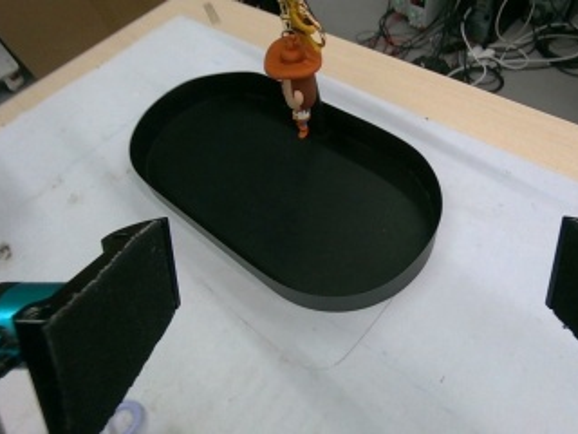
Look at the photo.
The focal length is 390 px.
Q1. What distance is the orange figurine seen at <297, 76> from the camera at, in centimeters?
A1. 24.3 cm

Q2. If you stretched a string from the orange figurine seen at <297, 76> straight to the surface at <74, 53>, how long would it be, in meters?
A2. 1.856 m

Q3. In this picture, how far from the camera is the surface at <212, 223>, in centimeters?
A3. 33.5 cm

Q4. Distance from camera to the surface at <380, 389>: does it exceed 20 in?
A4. nope

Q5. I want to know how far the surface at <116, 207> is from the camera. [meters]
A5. 0.368 m

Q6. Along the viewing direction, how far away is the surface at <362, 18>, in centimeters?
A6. 160.8 cm

